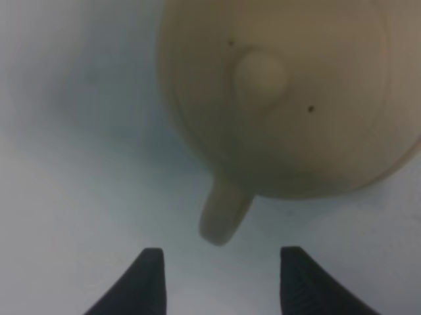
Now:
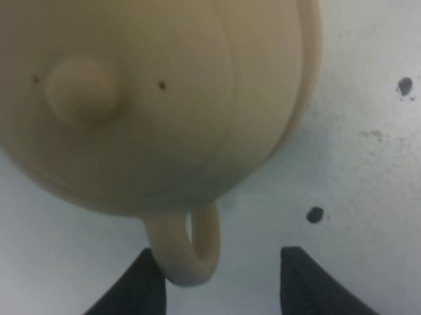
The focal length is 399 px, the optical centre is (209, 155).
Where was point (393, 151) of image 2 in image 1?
out of view
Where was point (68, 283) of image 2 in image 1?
[219, 296]
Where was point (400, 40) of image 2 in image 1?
out of view
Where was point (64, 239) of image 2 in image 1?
[217, 254]
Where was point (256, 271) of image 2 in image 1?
[404, 298]
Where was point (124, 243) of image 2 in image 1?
[271, 262]
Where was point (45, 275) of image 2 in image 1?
[200, 287]
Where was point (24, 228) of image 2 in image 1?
[185, 243]
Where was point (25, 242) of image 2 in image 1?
[185, 255]
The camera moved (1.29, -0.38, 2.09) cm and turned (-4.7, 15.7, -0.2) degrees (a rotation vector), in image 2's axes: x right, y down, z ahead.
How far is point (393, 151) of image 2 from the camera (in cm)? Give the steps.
In image 1: out of view, so can't triangulate
Estimated depth ≈ 15.1 cm
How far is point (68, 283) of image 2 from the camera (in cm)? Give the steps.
In image 1: (219, 296)
Lens distortion: small
Corrected for the turn = (219, 296) rotated by (4.7, -15.7, 0.2) degrees = (108, 264)
Shift in x = 108 - 68 = 40 px
Pixels from centre = 108 - 209 = -101 px
Depth = (focal length · move right - pixels from centre · move ahead) / shift = (399 · 1.29 - (-101) · 2.09) / 40 = (514.71 - (-211.09)) / 40 = 725.8 / 40 = 18.1 cm
